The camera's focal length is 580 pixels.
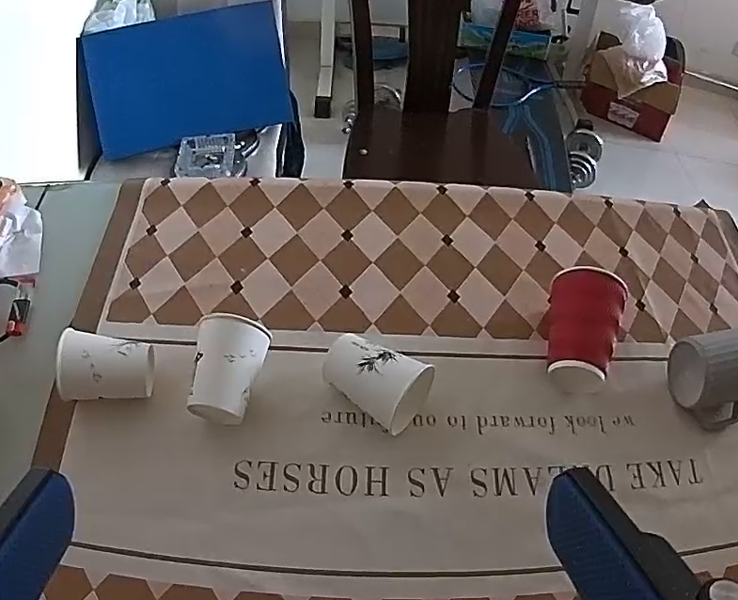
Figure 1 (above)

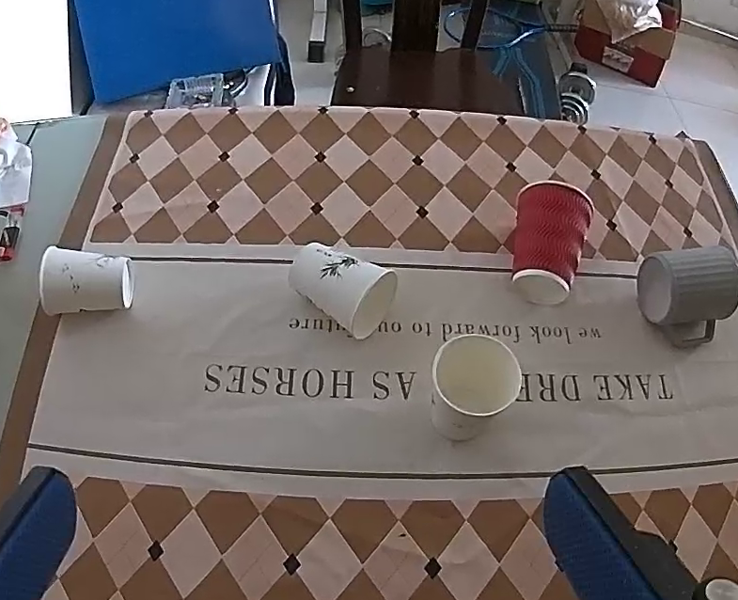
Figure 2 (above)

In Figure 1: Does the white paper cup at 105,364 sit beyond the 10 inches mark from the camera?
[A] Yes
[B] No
A
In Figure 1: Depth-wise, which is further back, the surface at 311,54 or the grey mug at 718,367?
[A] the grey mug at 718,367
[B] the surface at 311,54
B
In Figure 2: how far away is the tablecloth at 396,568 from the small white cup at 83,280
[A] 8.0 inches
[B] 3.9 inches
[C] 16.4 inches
C
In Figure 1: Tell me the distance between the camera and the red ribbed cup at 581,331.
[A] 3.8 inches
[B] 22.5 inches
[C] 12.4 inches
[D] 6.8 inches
B
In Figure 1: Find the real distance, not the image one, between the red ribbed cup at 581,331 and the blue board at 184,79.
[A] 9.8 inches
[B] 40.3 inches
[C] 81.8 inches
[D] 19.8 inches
B
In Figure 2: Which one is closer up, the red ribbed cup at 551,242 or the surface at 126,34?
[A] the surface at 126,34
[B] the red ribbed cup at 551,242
B
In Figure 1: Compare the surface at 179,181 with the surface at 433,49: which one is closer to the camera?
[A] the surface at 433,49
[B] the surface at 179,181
B
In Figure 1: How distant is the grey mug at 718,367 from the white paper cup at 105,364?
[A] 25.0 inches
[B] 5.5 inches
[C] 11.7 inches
A
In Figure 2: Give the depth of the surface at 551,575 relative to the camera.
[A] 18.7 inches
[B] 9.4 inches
A
